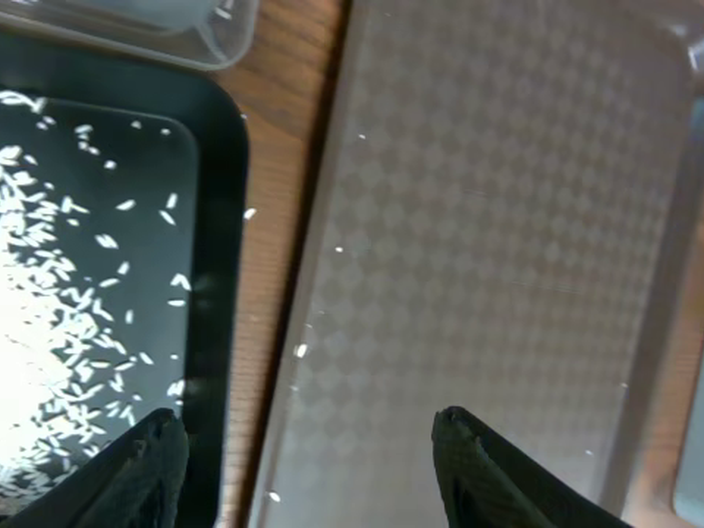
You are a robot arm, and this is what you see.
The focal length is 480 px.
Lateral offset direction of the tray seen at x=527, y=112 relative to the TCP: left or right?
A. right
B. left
A.
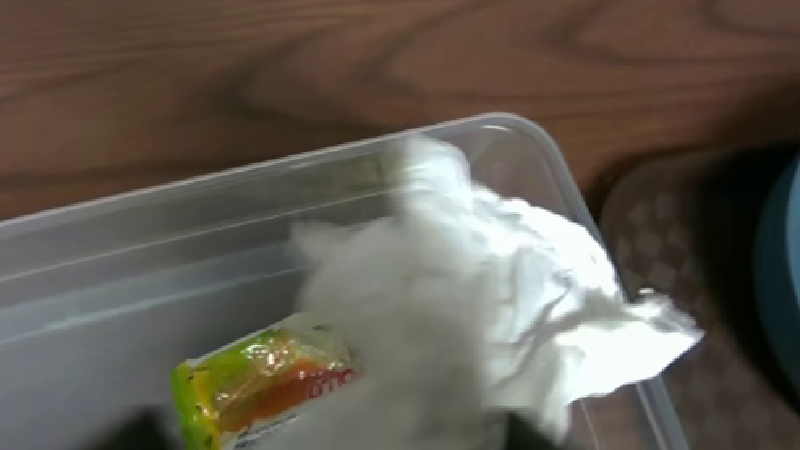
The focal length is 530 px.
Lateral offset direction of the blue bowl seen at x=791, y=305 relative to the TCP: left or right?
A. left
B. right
B.
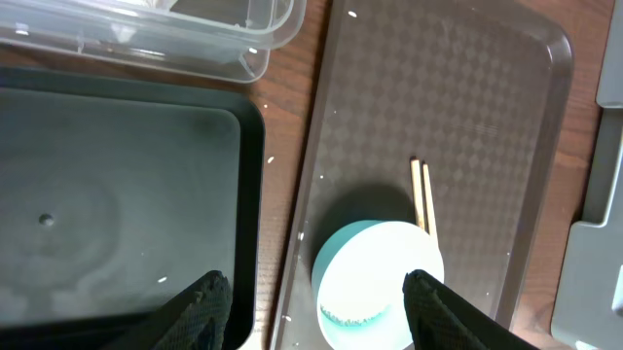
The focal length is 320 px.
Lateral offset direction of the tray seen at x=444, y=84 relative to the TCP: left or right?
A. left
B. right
B.
